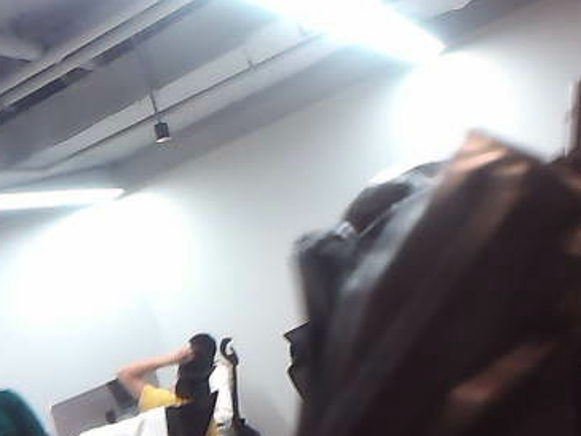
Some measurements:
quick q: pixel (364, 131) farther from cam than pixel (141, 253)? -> no
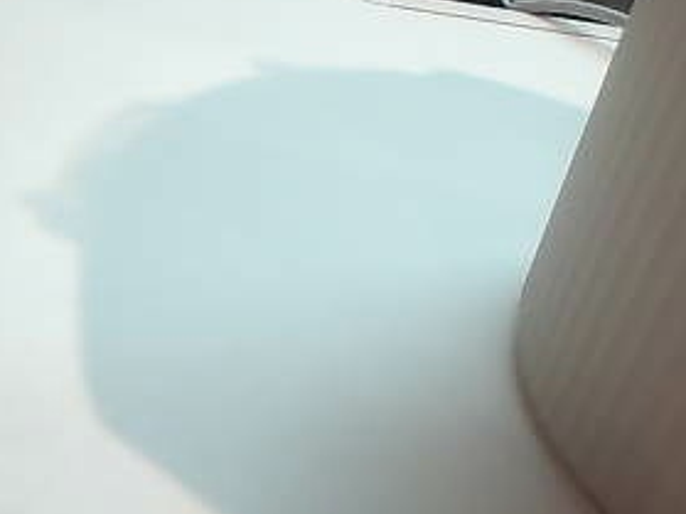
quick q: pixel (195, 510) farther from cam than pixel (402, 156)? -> no
